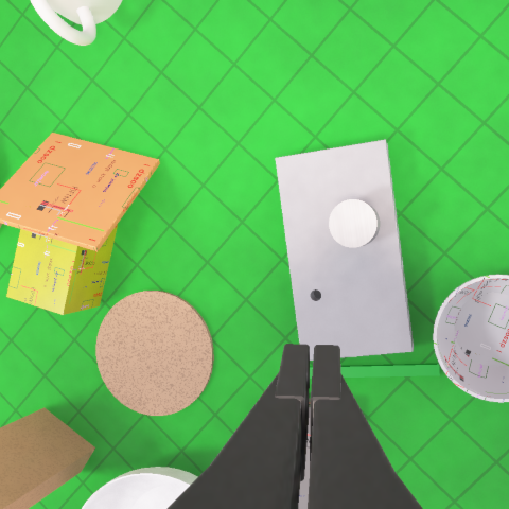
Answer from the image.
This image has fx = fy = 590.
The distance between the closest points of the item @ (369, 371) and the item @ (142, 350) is 7.9 centimeters.
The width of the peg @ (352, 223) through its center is 3.3 centimeters.
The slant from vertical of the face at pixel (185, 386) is 90°.
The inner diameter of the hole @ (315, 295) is 0.8 centimeters.
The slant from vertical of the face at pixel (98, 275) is 0°.
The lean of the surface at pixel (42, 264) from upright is 90°.
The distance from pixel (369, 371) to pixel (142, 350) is 18.6 centimeters.
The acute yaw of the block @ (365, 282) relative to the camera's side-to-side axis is 82°.
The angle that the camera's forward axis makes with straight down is 17°.
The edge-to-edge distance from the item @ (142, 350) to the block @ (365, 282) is 7.6 centimeters.
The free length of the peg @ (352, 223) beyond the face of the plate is 2.6 centimeters.
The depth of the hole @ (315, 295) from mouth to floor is 1.4 centimeters.
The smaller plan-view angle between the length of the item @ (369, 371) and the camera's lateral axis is 4°.
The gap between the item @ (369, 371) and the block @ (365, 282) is 0.9 centimeters.
